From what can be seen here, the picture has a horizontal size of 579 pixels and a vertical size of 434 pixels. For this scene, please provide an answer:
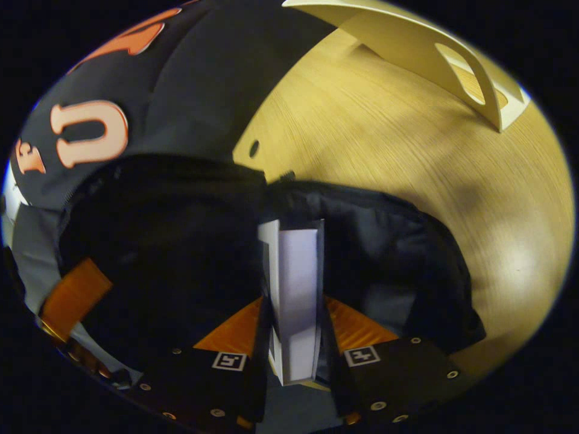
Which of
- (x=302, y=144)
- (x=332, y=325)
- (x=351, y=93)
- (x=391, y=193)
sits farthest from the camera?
(x=302, y=144)

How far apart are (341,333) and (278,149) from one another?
384mm

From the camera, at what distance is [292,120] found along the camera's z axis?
351 mm

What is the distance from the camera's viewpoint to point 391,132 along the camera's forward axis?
0.616 feet

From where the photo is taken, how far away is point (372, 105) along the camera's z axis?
0.667 feet

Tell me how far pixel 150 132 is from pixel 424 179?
609mm

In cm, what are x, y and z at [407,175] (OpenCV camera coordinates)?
(12.7, -5.2, 17.7)

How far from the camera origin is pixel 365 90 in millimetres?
207

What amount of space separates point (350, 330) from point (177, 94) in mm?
562

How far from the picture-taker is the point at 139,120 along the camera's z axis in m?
0.326

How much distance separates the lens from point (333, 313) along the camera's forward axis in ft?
0.341

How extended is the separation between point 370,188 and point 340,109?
0.155 meters

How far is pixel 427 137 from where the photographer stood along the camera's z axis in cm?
15.1

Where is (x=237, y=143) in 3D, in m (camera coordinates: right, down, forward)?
(-0.174, -0.285, 0.596)

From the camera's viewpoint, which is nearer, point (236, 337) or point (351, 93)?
point (236, 337)

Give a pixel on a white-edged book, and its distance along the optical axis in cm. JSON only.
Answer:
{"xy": [298, 289], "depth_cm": 10.7}

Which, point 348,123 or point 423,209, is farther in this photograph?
point 348,123

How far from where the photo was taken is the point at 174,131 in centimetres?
42.7
